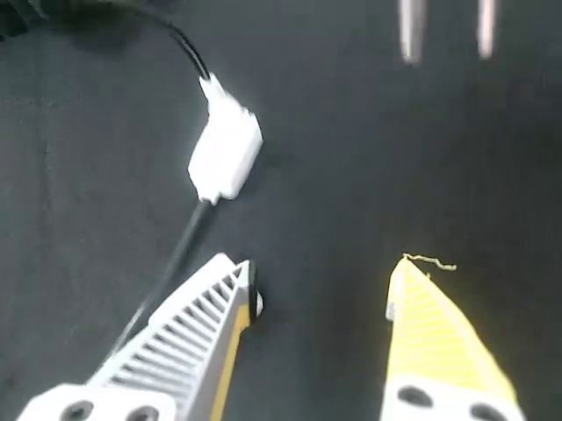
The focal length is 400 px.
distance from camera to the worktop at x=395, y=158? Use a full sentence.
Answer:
As far as I can tell, the worktop at x=395, y=158 is 237 mm from the camera.
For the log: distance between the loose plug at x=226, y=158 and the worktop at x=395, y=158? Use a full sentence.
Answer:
Measured in 3D, the distance from the loose plug at x=226, y=158 to the worktop at x=395, y=158 is 101 mm.
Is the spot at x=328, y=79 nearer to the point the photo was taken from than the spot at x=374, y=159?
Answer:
no
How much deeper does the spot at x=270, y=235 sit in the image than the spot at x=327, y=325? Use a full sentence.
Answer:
Along the optical axis, the spot at x=270, y=235 is offset behind the spot at x=327, y=325 by 31 mm.
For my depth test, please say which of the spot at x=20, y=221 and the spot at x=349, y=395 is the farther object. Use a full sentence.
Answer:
Depth comparison of the spot at x=20, y=221 and the spot at x=349, y=395: the farther is the spot at x=20, y=221.
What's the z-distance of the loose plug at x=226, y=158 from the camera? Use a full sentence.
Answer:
The distance from the camera to the loose plug at x=226, y=158 is 232 mm.
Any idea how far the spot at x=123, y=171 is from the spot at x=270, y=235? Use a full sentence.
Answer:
In the real scene, the spot at x=123, y=171 and the spot at x=270, y=235 are separated by 115 mm, point to point.
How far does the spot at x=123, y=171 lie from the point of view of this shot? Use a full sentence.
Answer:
Along the camera's viewing axis, the spot at x=123, y=171 is 265 mm out.
